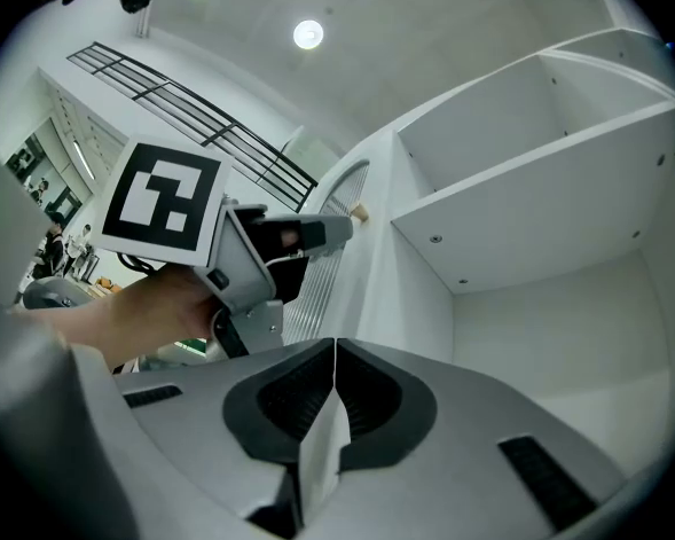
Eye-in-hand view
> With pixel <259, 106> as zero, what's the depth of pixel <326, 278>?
approx. -1994 mm
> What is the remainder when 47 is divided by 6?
The remainder is 5, because 6 times 7 is 42.
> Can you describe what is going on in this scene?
A wide-angle camera looks out over a grey gripper toward a white unit with empty shelves. On the left, a person's arm reaches in with a device that has a square black and white marker on it. A railing and a round ceiling light are visible above, with a busier area in the background on the far left.
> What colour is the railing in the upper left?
Black
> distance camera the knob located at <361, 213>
approx. 211 mm
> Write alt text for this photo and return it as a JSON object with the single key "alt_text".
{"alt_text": "Fisheye view past a gripper's jaws, with a hand in a marker-tagged device reaching toward a pale cabinet with open shelves."}
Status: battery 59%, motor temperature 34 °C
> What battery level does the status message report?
The battery level is reported as 59%.
